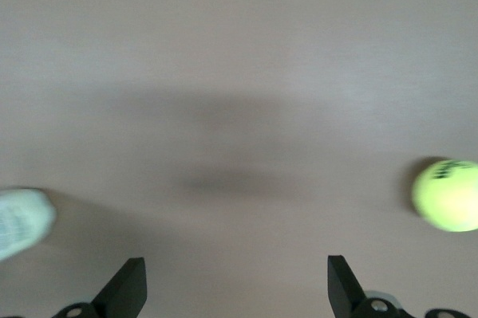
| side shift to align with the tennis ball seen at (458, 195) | 18.9 cm right |
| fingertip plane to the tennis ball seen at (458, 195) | 10.6 cm |
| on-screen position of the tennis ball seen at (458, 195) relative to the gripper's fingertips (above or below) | above |
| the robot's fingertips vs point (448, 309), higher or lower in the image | higher |
